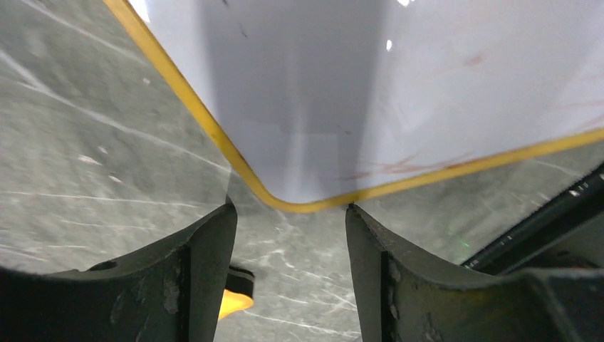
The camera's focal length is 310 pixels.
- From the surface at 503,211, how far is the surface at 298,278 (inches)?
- My estimate is 5.0 in.
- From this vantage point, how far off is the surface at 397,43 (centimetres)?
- Depth: 9.3 cm.
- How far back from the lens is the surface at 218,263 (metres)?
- The camera is 0.120 m from the surface at 218,263.
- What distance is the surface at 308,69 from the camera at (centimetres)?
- Depth: 9.9 cm.
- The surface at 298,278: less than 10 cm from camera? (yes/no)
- No.
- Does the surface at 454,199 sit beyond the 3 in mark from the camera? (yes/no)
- Yes.
